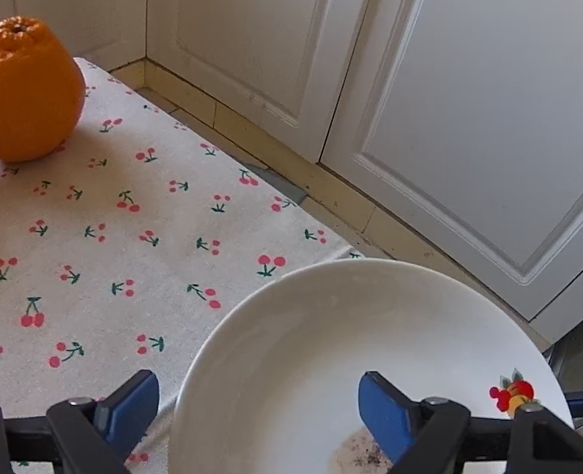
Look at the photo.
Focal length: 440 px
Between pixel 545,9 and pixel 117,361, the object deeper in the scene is pixel 545,9.
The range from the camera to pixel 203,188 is 10.1 inches.
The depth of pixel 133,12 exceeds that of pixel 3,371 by 34.3 inches.
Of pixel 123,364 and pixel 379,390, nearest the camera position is pixel 379,390.
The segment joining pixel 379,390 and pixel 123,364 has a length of 4.5 inches.
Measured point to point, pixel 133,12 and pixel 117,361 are 45.0 inches apart.
